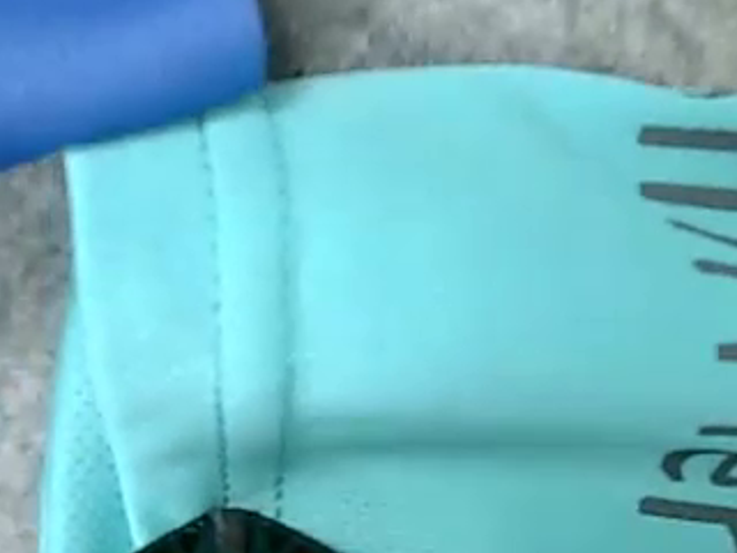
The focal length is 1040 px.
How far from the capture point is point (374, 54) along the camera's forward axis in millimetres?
115

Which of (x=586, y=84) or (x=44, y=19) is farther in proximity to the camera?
(x=586, y=84)

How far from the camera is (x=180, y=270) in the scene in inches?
3.77

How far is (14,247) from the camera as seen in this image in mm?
114

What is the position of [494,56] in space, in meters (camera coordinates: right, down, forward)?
(0.013, -0.023, 0.117)

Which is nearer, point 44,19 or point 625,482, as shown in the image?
point 44,19

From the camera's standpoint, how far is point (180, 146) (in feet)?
0.311

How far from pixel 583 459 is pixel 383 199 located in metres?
0.039

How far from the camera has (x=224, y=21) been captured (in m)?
0.088

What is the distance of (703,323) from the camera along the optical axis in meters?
0.113

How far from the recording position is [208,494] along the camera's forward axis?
108mm

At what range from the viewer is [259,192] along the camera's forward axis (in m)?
0.097

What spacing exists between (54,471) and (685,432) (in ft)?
0.226

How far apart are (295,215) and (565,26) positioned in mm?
39

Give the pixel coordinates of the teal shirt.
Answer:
(544, 383)

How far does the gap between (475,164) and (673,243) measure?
0.023 meters

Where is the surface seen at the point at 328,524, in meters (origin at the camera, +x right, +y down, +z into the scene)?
(-0.004, 0.027, 0.114)
